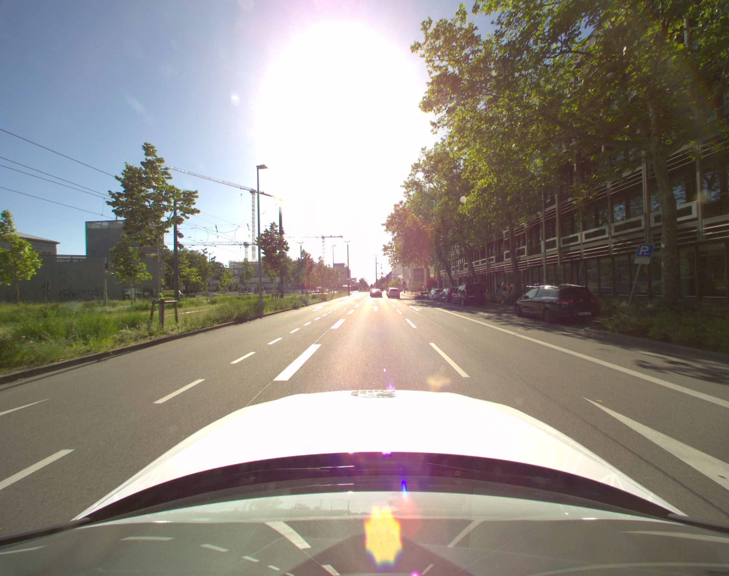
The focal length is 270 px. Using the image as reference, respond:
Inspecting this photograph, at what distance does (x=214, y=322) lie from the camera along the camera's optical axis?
11.0m

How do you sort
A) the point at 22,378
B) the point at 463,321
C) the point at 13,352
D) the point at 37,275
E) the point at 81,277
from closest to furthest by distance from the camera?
1. the point at 22,378
2. the point at 13,352
3. the point at 463,321
4. the point at 37,275
5. the point at 81,277

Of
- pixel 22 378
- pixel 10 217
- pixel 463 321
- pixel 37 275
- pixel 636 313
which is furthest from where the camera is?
pixel 37 275

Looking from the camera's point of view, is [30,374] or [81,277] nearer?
[30,374]

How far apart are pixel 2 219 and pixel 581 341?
42.3 metres

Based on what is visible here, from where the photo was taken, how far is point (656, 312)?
8.27 m

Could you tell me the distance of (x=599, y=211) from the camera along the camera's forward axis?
68.8ft

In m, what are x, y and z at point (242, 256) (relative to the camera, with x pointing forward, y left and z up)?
(39.61, 18.52, 4.21)

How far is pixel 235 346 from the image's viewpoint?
7.12 meters

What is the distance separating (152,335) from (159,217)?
3550mm

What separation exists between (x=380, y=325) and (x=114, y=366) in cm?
768

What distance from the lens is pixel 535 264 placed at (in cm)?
2719

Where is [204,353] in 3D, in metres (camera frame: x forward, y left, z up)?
(6.31, 3.83, -1.53)

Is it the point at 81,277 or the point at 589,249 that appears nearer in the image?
the point at 589,249

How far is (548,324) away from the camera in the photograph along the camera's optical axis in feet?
36.3

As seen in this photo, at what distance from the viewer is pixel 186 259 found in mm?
47768

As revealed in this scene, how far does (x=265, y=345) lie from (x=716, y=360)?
9976 mm

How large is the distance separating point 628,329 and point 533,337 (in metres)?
3.04

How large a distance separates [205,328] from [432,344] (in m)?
7.84

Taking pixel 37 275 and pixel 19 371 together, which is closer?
pixel 19 371

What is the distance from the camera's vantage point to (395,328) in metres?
10.1

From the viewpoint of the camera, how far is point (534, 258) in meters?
27.4

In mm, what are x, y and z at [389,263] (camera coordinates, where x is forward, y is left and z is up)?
(52730, -3873, 4429)
